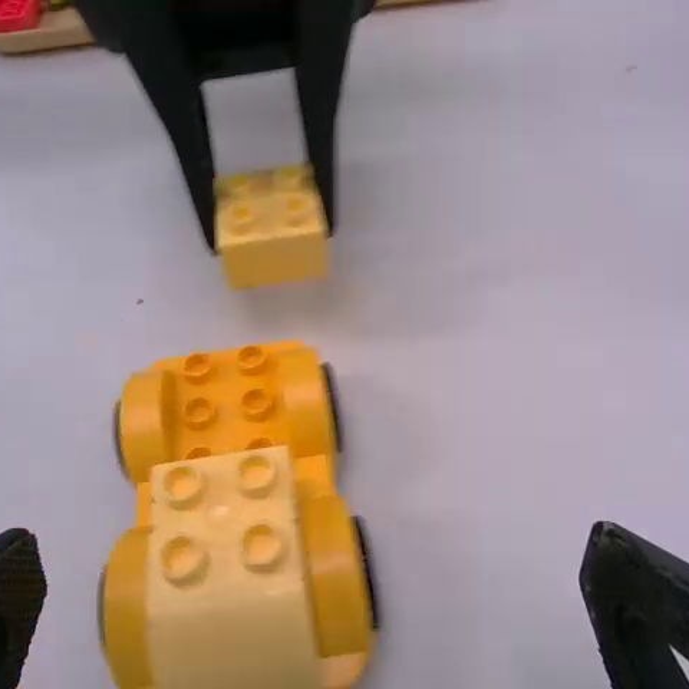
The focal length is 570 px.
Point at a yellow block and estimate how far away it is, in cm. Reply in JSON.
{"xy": [270, 218], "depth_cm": 17.4}
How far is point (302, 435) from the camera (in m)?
0.15
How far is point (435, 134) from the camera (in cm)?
28.3
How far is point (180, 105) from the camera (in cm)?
16.4
